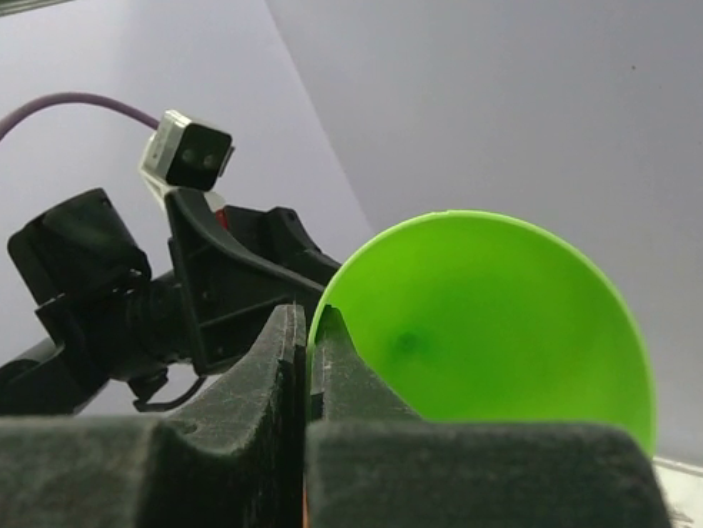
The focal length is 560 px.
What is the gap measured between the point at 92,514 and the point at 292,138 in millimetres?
983

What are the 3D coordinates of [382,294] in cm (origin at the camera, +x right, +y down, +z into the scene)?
(0.9, 0.9, 16.8)

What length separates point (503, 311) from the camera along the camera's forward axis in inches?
6.59

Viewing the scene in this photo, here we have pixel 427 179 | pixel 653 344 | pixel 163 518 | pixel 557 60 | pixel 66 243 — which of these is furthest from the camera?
pixel 427 179

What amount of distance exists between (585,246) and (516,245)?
591 millimetres

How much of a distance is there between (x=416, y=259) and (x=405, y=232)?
0.013m

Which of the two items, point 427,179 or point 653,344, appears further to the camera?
point 427,179

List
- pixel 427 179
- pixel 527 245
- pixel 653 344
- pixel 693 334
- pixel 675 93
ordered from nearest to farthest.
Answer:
pixel 527 245 < pixel 675 93 < pixel 693 334 < pixel 653 344 < pixel 427 179

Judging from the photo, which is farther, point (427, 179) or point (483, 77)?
point (427, 179)

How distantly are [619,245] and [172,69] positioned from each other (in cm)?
70.4

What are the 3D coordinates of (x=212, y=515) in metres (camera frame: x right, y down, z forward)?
(-0.012, 0.022, 0.050)

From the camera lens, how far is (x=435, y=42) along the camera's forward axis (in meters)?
0.707

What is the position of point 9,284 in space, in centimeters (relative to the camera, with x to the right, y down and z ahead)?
(-48.0, 2.8, 76.6)

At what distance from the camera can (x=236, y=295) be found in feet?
0.931

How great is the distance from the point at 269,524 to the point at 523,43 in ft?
2.125

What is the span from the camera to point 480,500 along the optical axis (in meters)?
0.030

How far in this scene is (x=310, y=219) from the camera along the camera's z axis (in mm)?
987

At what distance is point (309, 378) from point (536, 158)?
64.2 cm

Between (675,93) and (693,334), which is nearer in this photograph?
(675,93)

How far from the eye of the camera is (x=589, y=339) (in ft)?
0.503

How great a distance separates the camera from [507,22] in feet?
2.019

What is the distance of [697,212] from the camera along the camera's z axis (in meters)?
0.562

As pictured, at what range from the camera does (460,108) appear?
0.732 metres
